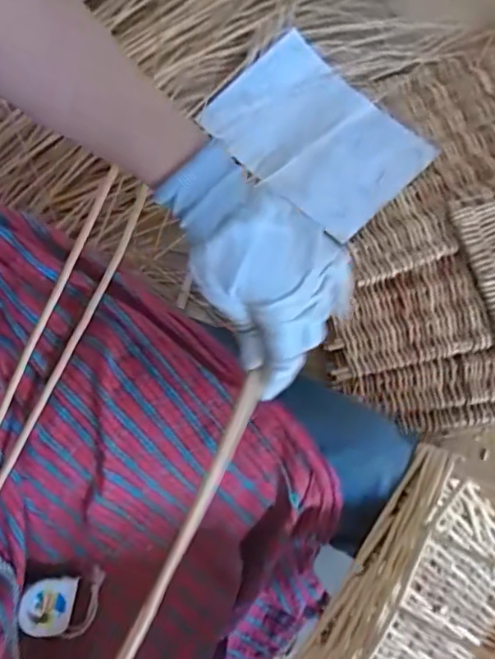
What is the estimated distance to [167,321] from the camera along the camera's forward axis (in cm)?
48.9

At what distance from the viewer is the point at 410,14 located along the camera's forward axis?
1.034 meters

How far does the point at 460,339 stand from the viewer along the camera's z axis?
0.829m

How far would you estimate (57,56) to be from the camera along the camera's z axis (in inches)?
14.01

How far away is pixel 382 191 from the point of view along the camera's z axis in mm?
875

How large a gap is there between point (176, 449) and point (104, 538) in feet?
0.369

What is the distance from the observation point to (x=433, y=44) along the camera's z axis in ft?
3.282

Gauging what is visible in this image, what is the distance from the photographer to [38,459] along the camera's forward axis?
0.460 m

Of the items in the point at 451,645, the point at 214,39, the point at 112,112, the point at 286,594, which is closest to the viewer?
the point at 112,112

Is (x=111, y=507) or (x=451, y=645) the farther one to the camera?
(x=451, y=645)

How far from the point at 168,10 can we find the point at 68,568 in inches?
33.20

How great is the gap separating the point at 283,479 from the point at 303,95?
0.671 metres

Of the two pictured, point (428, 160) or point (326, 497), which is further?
point (428, 160)

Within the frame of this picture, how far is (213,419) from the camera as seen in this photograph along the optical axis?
0.458 m

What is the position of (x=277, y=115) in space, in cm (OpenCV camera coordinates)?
(4.3, -32.9, 90.4)

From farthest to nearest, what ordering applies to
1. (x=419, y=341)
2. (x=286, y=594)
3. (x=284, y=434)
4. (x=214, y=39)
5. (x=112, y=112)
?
(x=214, y=39), (x=419, y=341), (x=286, y=594), (x=284, y=434), (x=112, y=112)

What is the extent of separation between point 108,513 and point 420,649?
341 mm

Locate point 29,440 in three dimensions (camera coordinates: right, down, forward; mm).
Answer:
(-180, 93, 451)

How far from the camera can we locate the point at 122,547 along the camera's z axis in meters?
0.495

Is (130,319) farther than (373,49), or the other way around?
(373,49)

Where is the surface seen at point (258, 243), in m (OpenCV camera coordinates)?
(0.007, -0.056, 0.380)

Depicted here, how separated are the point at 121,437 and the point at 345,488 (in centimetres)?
19.1

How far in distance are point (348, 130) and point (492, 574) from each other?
64.2 cm
